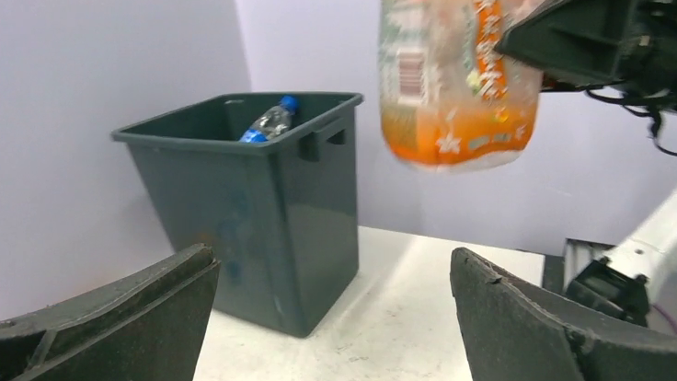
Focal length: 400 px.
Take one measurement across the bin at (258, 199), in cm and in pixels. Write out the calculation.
Actual size ≈ 41.8 cm
Edge pixels: (236, 94), (236, 317)
Size in pixels = 317 - 94 = 223 px
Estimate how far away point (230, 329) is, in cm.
68.2
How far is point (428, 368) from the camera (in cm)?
57.2
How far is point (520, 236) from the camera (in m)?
0.844
